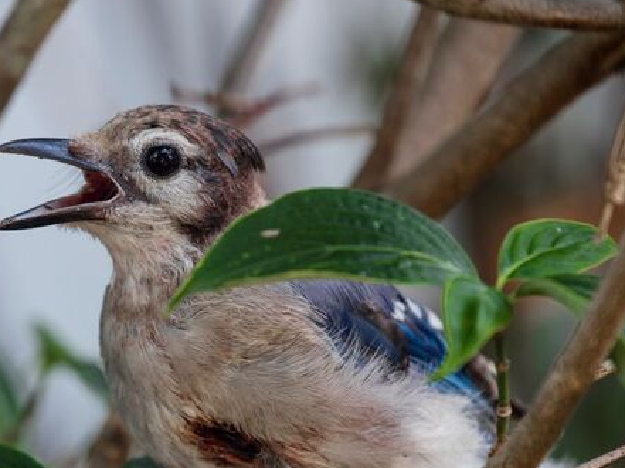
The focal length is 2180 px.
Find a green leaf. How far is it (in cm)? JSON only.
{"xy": [332, 244], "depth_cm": 47.7}
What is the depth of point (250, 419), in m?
0.61
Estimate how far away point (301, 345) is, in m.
0.62
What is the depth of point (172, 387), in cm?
62.3
